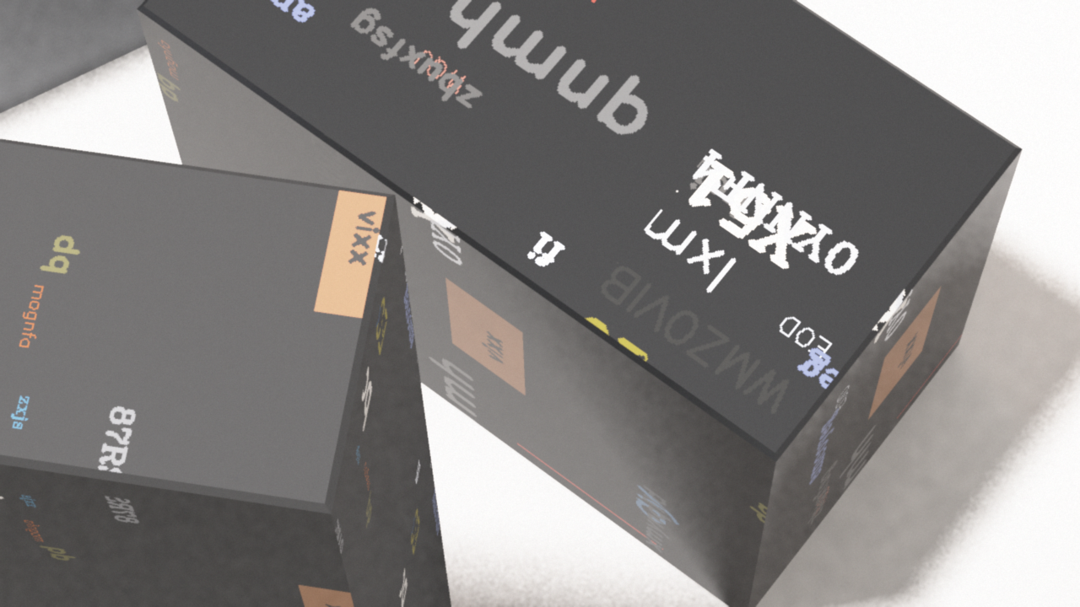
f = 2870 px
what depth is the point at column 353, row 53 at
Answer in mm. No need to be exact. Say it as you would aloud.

Four hundred thirty-four millimetres

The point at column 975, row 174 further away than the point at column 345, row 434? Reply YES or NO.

YES

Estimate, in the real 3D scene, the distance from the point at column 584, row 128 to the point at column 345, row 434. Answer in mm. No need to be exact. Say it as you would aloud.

One hundred twenty-eight millimetres

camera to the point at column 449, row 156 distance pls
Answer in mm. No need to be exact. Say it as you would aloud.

Four hundred twenty-seven millimetres

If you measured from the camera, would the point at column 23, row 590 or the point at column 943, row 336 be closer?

The point at column 23, row 590

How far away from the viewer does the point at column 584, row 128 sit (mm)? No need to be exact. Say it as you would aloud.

Four hundred twenty-nine millimetres

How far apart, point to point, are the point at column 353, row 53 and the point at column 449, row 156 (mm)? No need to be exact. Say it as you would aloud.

Twenty-three millimetres

